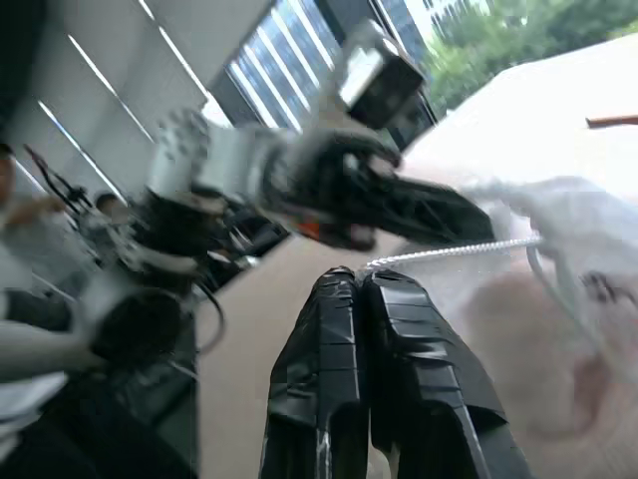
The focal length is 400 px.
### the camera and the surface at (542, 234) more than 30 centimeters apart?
no

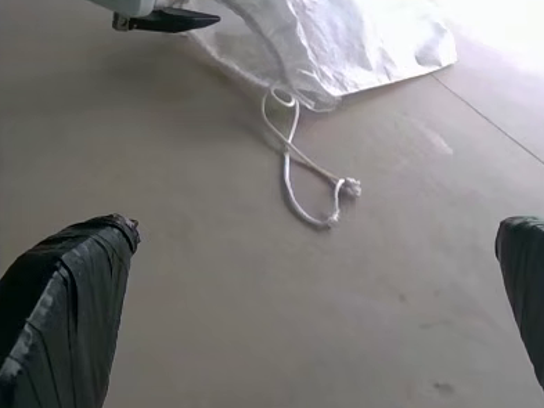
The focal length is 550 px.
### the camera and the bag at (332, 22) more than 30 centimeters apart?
yes

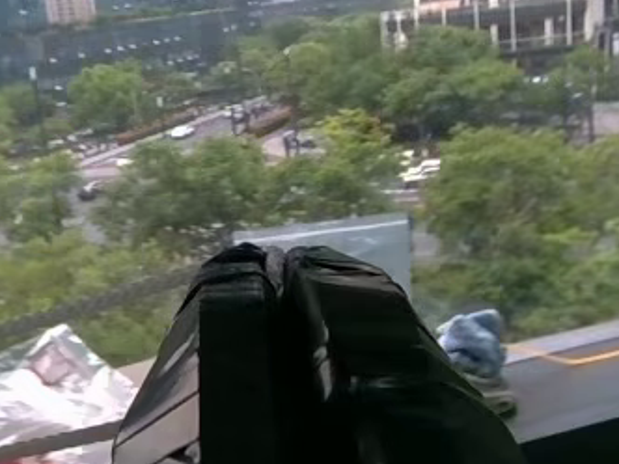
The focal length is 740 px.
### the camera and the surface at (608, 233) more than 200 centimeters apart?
no

